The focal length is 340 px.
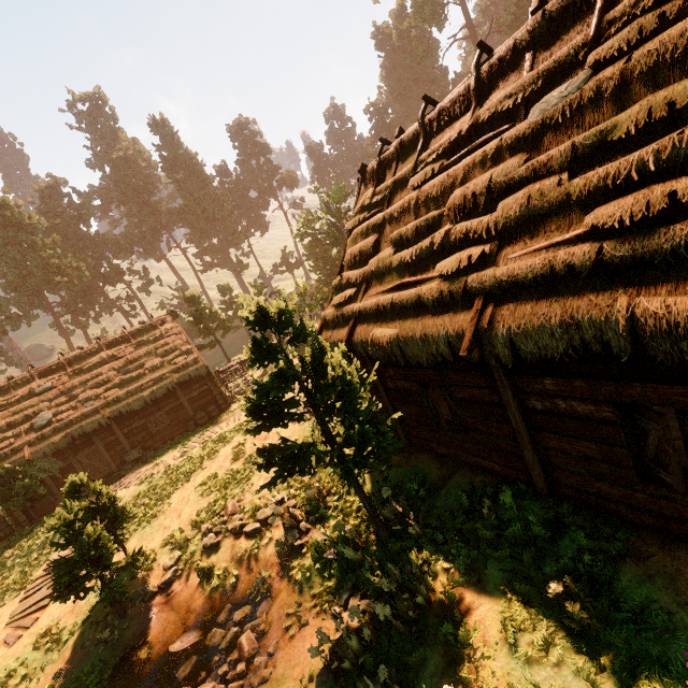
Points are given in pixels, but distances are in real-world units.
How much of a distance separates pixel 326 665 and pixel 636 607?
509cm

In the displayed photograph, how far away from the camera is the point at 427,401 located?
8.23 metres

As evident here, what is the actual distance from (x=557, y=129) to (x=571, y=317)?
10.3 ft

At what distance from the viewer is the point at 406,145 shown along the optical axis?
9359mm

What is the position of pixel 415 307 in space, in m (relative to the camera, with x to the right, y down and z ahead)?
(1.45, -0.73, 6.99)

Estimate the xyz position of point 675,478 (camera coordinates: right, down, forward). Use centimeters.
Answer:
(412, 167, 427)

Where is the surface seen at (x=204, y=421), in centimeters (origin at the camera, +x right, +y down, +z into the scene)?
(-897, 502, 2216)

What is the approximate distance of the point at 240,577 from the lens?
9.80 metres

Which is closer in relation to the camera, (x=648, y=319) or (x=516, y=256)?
(x=648, y=319)

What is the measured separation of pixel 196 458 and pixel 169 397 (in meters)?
7.13

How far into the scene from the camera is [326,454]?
21.6ft

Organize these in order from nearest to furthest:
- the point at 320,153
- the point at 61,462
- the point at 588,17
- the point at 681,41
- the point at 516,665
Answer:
the point at 681,41, the point at 516,665, the point at 588,17, the point at 61,462, the point at 320,153

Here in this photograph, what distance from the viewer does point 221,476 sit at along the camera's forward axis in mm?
14492

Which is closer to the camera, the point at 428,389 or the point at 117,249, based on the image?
the point at 428,389

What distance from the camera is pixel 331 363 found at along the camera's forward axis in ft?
22.8

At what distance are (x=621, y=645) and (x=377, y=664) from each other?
12.5 feet

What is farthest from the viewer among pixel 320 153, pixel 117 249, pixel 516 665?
pixel 320 153

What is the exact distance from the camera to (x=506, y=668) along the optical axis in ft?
14.8

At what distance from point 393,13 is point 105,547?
77312mm

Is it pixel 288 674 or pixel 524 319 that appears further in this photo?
pixel 288 674

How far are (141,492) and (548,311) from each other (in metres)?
18.6

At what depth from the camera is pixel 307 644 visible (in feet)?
23.5

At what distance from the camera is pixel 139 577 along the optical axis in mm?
10938
